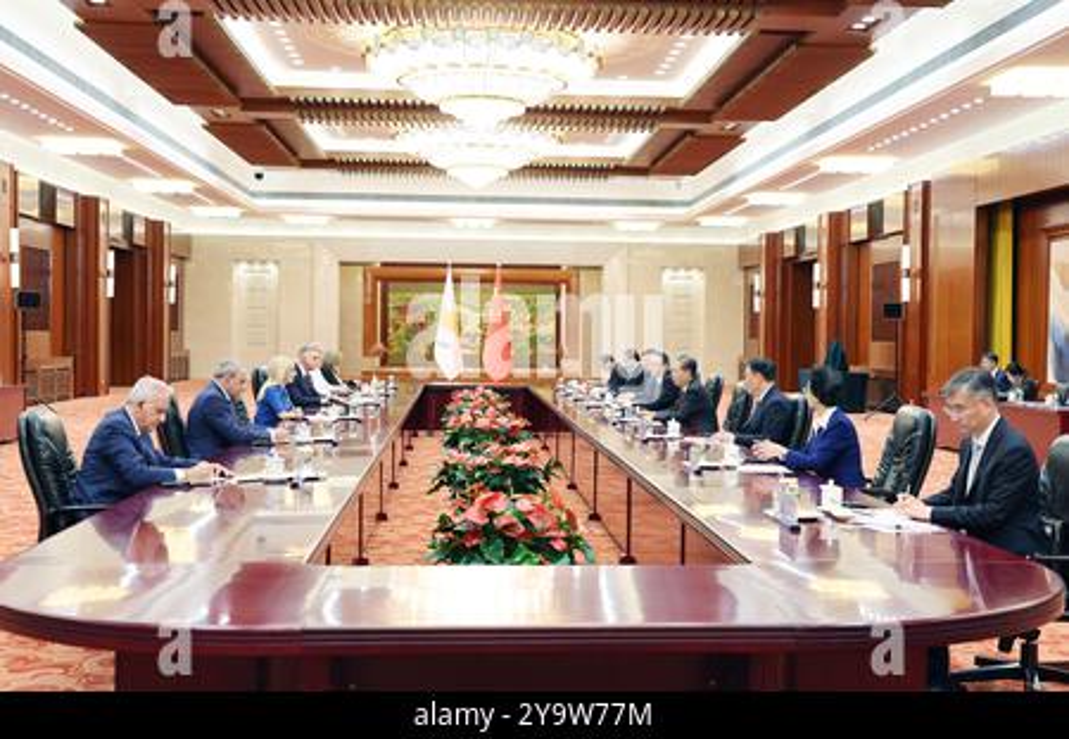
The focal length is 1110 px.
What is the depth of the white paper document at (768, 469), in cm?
484.8
